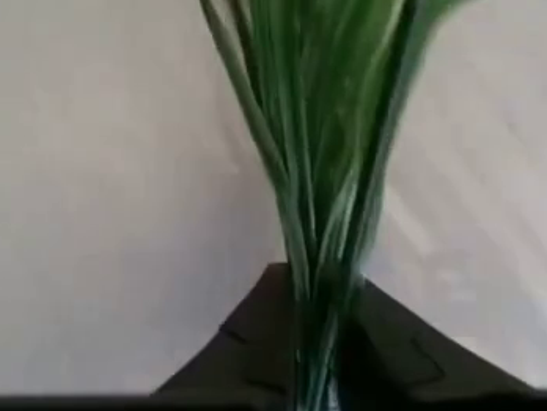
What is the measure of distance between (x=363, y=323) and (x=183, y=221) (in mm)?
71

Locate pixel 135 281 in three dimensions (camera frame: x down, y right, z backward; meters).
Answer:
(0.020, -0.037, -0.135)

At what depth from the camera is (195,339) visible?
0.443ft

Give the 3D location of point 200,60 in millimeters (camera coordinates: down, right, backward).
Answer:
(-39, -20, -135)

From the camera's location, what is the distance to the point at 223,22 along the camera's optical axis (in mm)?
132

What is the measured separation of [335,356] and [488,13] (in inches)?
3.89

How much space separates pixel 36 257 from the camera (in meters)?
0.136

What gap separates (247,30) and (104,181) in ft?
0.180

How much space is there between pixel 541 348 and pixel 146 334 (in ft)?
0.337

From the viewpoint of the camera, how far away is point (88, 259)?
0.445 ft

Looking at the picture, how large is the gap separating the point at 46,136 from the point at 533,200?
0.130 meters

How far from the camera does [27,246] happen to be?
0.136 m

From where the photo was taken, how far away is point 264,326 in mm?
75

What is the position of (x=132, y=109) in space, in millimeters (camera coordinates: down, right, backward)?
(-26, -38, -136)

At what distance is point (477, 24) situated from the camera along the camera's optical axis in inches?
5.26

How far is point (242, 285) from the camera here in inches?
5.31

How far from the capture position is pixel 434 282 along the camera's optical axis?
13.5cm

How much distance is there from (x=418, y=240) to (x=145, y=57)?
0.286 ft
